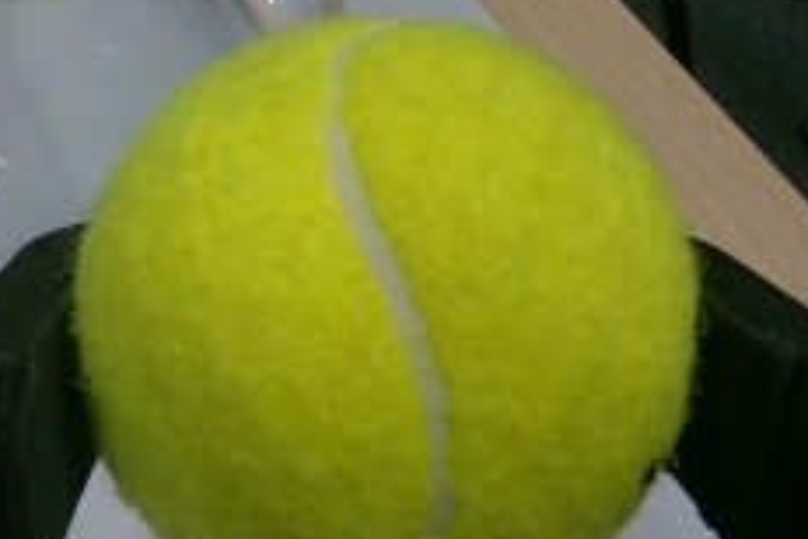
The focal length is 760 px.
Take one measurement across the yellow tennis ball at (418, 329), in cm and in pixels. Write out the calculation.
Physical span ~ 5.9 cm
Endpoints: (79, 311), (693, 345)
Span in pixels = sqrt((693 - 79)**2 + (345 - 311)**2) = 615 px
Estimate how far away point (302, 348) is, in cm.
6.3
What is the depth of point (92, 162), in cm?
32.4
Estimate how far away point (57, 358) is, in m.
0.076
